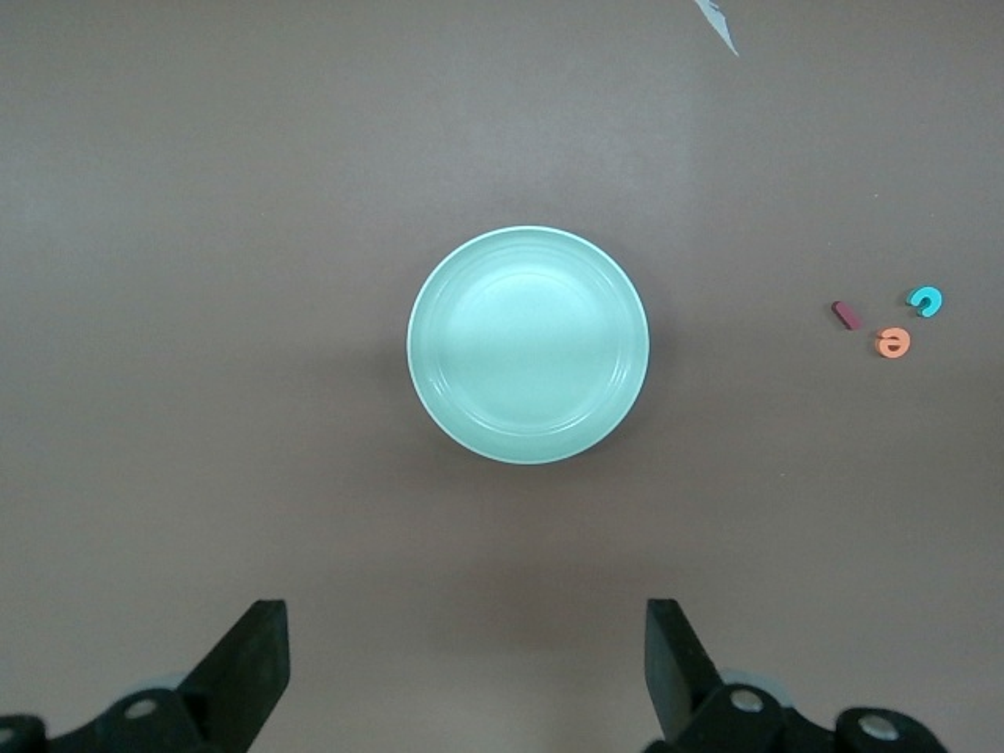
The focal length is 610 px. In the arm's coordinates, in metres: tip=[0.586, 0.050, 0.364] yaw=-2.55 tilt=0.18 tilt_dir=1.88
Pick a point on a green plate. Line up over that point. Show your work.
Green plate: pixel (529, 347)
Going straight down, the gripper lands at: (515, 345)
Offset right in the picture ≈ 0.011 m
Offset up in the picture ≈ -0.003 m
Picture right, in the arm's axes = (cos(yaw), sin(yaw)) = (cos(-2.55), sin(-2.55)) = (-0.830, -0.558)
Picture up, in the arm's axes = (-sin(yaw), cos(yaw)) = (0.558, -0.830)
Move = offset right × picture right + offset up × picture up = 0.011 × (-0.830, -0.558) + (-0.003) × (0.558, -0.830) = (-0.011, -0.004) m
Goal = tip + move = (0.586, 0.050) + (-0.011, -0.004) = (0.575, 0.046) m
Distance to move = √((-0.011)² + (-0.004)²) = 0.012 m
Lined up to begin with (within 0.02 m)? 0.012 < 0.02, so yes
